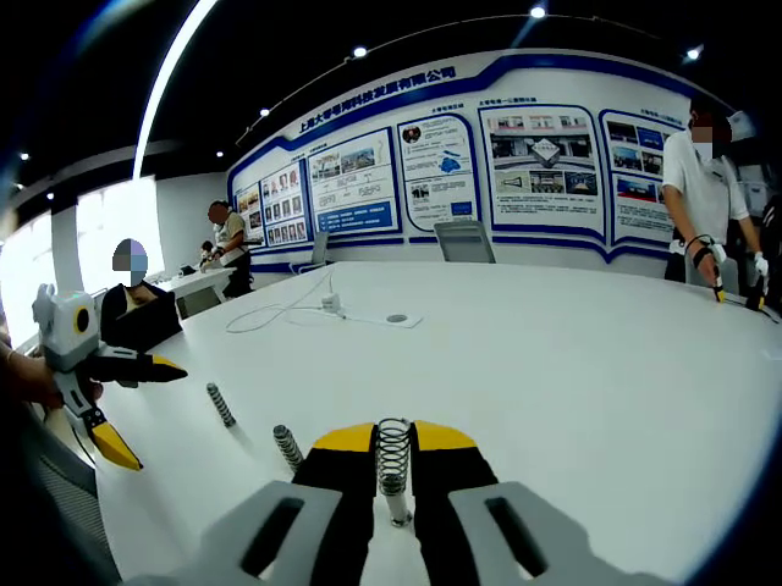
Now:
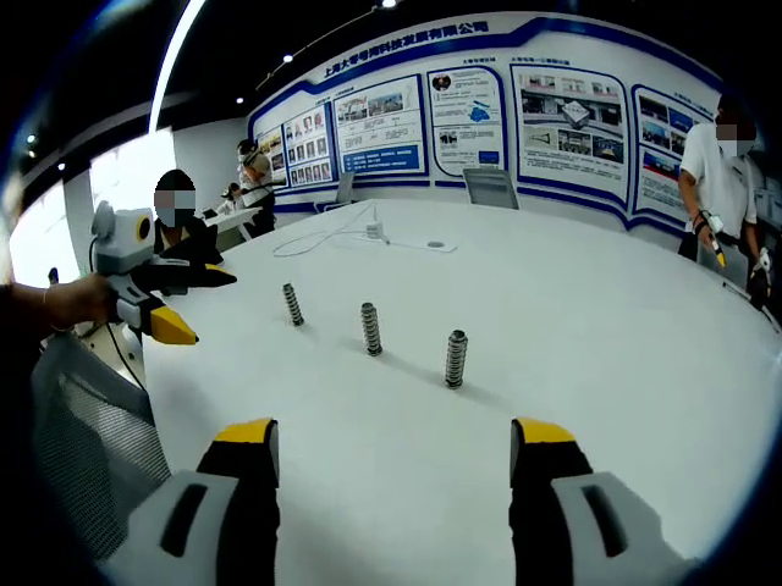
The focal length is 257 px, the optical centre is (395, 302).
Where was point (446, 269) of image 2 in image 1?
[404, 352]
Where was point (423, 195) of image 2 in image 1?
[396, 254]
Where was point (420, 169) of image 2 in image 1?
[394, 226]
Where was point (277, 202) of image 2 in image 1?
[254, 261]
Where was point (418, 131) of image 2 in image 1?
[390, 186]
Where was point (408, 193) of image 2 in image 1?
[382, 252]
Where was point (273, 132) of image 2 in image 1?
[251, 189]
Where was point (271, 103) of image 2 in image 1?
[249, 159]
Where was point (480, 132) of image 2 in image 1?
[452, 183]
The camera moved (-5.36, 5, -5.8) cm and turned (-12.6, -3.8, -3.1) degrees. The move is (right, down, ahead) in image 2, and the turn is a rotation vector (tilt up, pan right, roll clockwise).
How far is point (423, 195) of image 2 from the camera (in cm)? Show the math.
Match in image 1: (396, 254)
Lens distortion: small
With the camera's turn undone = (396, 254) rotated by (12.6, 3.8, 3.1) degrees = (418, 192)
Disparity in x = 418 − 423 = -5 px, too small to triangulate
Depth by eye ≈ 239.5 cm
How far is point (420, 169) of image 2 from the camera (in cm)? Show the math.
Match in image 1: (394, 226)
Lens distortion: too large to triangulate
Depth by eye ≈ 224.8 cm
